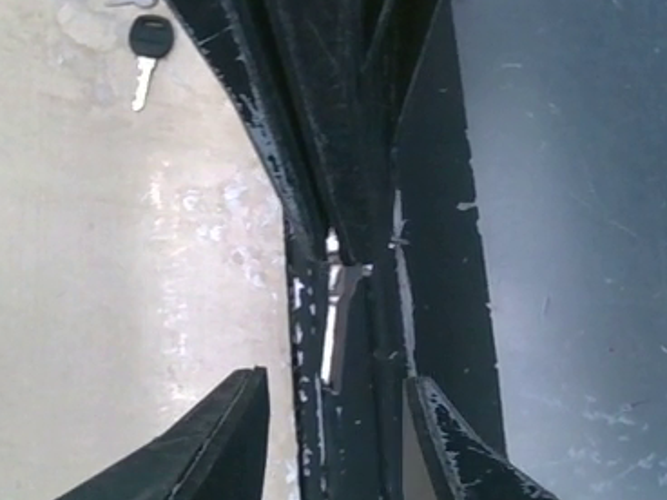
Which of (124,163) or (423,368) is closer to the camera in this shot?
(423,368)

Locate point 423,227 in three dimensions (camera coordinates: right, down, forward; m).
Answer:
(0.053, -0.013, 0.453)

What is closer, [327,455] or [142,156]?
[327,455]

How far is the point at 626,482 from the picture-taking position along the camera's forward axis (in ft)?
1.350

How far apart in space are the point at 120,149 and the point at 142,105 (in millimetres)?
31

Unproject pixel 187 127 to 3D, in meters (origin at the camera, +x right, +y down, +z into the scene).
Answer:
(-0.087, -0.073, 0.473)

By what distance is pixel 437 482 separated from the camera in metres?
0.090

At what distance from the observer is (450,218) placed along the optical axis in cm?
45.5

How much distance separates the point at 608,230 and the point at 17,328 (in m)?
0.341

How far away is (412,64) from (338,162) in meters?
0.035

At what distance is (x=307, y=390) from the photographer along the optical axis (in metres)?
0.424

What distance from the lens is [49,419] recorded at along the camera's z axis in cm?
41.6

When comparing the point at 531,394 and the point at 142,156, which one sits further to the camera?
the point at 142,156

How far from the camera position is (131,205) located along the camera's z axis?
456 millimetres

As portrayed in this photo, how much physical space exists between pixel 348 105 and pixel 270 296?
0.320 meters

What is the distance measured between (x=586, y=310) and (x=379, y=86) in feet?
1.088

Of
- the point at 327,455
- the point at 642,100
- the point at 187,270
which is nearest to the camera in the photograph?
the point at 327,455

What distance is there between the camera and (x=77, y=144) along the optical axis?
466 millimetres

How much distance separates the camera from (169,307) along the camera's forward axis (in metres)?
0.438

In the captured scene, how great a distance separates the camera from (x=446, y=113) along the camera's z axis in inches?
18.77

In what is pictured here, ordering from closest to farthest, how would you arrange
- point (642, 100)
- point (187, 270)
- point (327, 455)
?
point (327, 455)
point (187, 270)
point (642, 100)

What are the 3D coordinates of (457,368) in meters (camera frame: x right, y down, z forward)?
(0.069, 0.066, 0.427)

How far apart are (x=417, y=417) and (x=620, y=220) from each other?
1.245 ft
